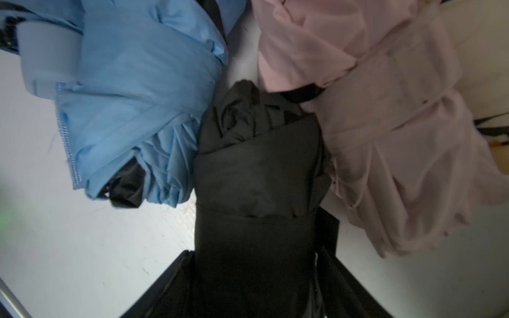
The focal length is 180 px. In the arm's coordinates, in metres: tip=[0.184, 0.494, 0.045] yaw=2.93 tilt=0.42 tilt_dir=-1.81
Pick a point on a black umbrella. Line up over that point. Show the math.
Black umbrella: at (256, 164)
Spot straight below the gripper: (256, 258)
Error right in the image: about 0.000 m
Error up in the image: about 0.048 m
Image right, in the arm's axes = (cos(yaw), sin(yaw)) = (cos(2.93), sin(2.93)) = (-0.978, 0.210)
Image up, in the arm's axes = (-sin(yaw), cos(yaw)) = (-0.210, -0.978)
Move = error right * image right + error up * image up = 0.000 * (-0.978, 0.210) + 0.048 * (-0.210, -0.978) = (-0.010, -0.047) m
New position = tip + move = (0.184, 0.494) + (-0.010, -0.047) = (0.174, 0.447) m
Length of the move = sqrt((-0.010)^2 + (-0.047)^2) = 0.048 m
Lined up to begin with (within 0.02 m)? 0.048 >= 0.02, so no
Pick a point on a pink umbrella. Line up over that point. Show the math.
Pink umbrella: at (372, 124)
Spot straight below the gripper: (256, 258)
Error right in the image: about 0.049 m
Error up in the image: about 0.065 m
Image right, in the arm's axes = (cos(yaw), sin(yaw)) = (cos(2.93), sin(2.93)) = (-0.978, 0.210)
Image up, in the arm's axes = (-sin(yaw), cos(yaw)) = (-0.210, -0.978)
Move = error right * image right + error up * image up = 0.049 * (-0.978, 0.210) + 0.065 * (-0.210, -0.978) = (-0.062, -0.053) m
New position = tip + move = (0.184, 0.494) + (-0.062, -0.053) = (0.122, 0.441) m
Length of the move = sqrt((-0.062)^2 + (-0.053)^2) = 0.082 m
Lined up to begin with (within 0.02 m)? 0.082 >= 0.02, so no
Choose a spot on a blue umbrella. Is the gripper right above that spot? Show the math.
Blue umbrella: at (143, 96)
Spot straight below the gripper: (256, 258)
Error right in the image: about -0.048 m
Error up in the image: about 0.074 m
Image right, in the arm's axes = (cos(yaw), sin(yaw)) = (cos(2.93), sin(2.93)) = (-0.978, 0.210)
Image up, in the arm's axes = (-sin(yaw), cos(yaw)) = (-0.210, -0.978)
Move = error right * image right + error up * image up = -0.048 * (-0.978, 0.210) + 0.074 * (-0.210, -0.978) = (0.031, -0.082) m
New position = tip + move = (0.184, 0.494) + (0.031, -0.082) = (0.215, 0.412) m
Length of the move = sqrt(0.031^2 + (-0.082)^2) = 0.088 m
Lined up (within 0.02 m)? 0.088 >= 0.02, so no
